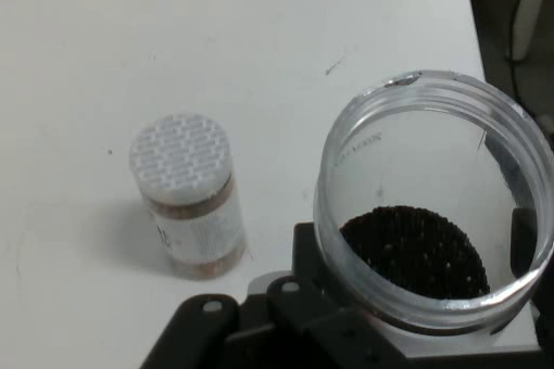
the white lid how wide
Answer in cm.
6.1 cm
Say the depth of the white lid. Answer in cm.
41.5 cm
